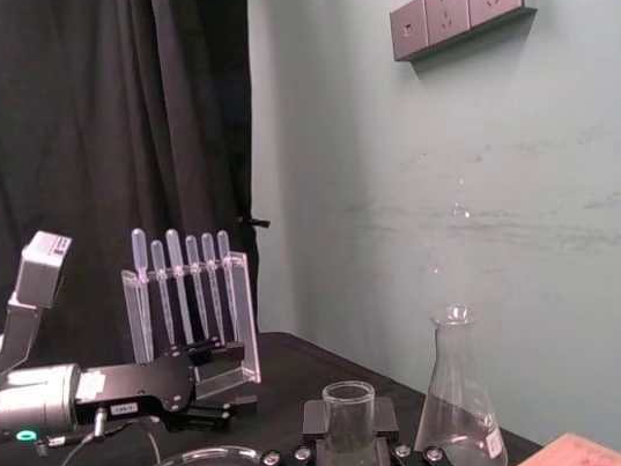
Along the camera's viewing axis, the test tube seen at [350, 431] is 0.144 m out.
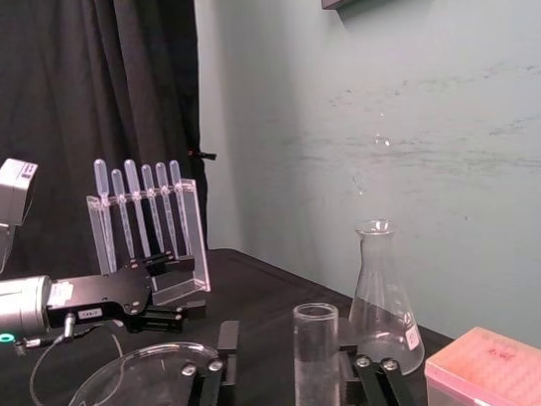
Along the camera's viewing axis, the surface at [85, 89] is 1.051 m out.
